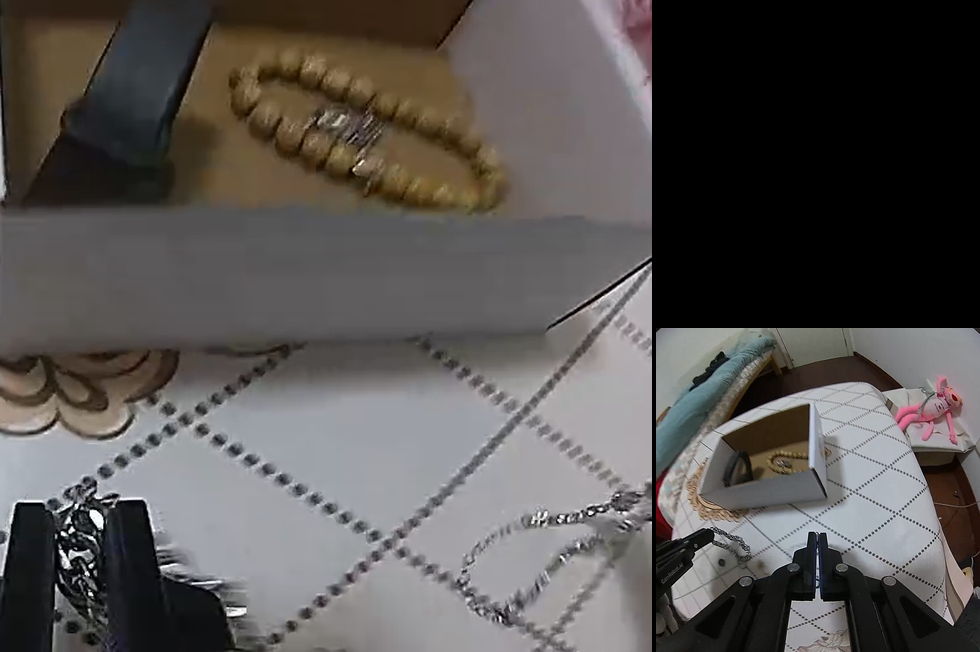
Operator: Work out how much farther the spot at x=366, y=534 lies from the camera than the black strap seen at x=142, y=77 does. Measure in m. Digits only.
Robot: 0.038
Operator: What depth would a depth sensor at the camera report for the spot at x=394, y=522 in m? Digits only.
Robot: 0.200
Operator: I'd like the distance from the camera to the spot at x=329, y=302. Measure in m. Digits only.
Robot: 0.182
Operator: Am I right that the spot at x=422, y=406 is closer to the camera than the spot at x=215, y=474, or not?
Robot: no
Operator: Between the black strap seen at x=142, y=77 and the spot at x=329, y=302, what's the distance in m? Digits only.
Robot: 0.067
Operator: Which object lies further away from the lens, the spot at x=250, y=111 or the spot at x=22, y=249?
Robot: spot at x=250, y=111
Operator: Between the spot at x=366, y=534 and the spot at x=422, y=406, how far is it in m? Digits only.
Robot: 0.041
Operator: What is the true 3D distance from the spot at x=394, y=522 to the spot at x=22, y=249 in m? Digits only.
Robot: 0.122
